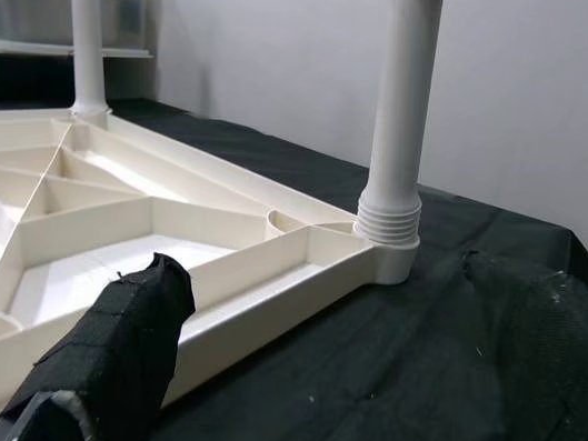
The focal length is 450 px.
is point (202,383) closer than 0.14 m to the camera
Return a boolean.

false

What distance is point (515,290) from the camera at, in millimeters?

86 mm

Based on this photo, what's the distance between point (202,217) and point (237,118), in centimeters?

51.3 cm

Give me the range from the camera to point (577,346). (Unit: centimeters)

6.9 cm

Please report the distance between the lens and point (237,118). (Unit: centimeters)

83.2 cm

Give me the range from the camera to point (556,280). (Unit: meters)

0.080 m

